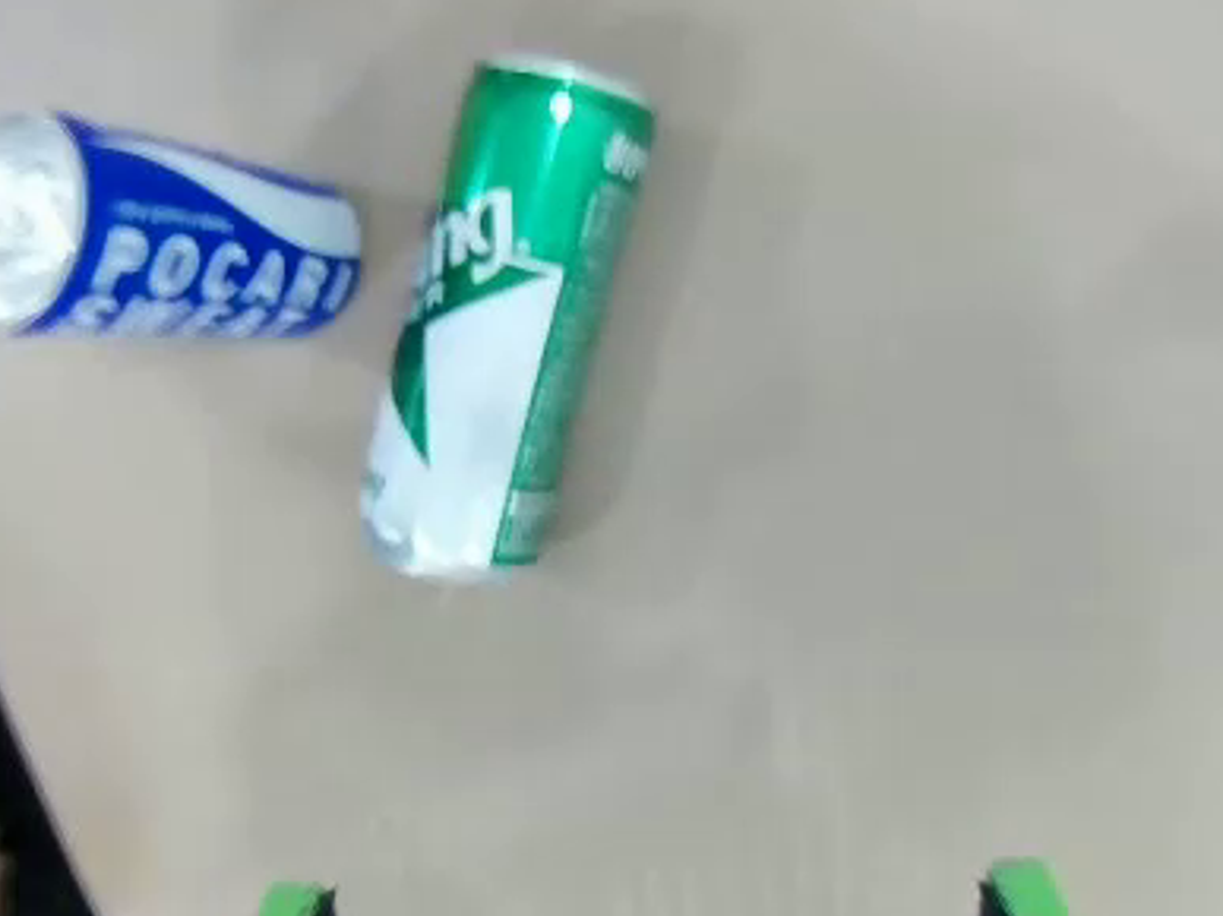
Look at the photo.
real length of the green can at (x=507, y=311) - 13.5 cm.
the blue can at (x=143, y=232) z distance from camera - 23.2 cm.
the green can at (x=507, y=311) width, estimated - 4.7 cm.
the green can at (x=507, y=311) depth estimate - 27.7 cm.
